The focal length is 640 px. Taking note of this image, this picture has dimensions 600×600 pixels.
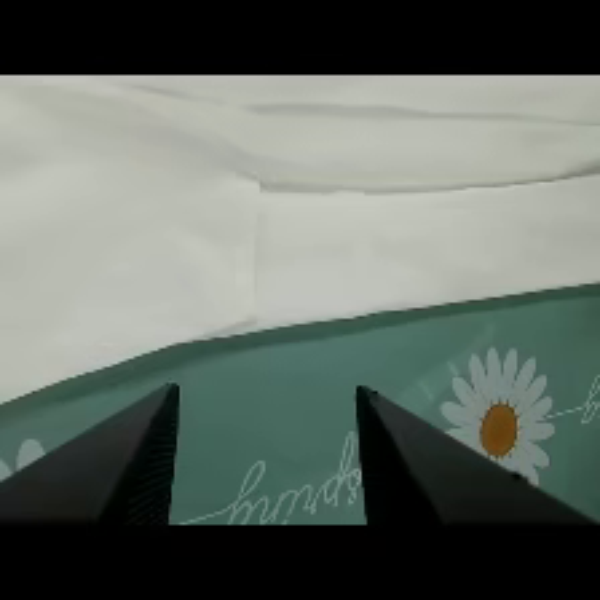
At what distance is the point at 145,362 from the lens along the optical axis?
13.18 inches

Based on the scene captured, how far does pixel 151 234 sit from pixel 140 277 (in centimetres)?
2.3

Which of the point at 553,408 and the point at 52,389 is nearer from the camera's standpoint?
the point at 52,389

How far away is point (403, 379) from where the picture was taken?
42.0 cm

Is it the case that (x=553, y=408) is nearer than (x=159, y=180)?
No

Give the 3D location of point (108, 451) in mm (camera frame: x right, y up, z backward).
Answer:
(-22, -18, -84)

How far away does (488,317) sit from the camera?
0.459 m

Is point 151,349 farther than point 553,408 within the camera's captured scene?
No

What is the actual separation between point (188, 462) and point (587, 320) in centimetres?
34.7

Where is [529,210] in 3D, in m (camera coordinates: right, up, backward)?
(0.186, 0.075, -0.478)

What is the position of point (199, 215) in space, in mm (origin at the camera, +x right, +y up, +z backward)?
(-43, 52, -348)

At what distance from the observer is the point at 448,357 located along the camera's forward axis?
0.440m

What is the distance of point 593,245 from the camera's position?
0.516 metres

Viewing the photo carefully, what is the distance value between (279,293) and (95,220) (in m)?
0.112

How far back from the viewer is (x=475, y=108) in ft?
1.472

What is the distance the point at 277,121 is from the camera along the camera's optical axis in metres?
0.371

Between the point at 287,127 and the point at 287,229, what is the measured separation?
5.9cm

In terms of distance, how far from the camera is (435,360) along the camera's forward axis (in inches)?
17.08

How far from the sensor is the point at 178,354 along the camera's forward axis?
343 millimetres

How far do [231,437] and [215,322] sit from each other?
0.214 ft

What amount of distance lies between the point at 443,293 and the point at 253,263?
146 mm
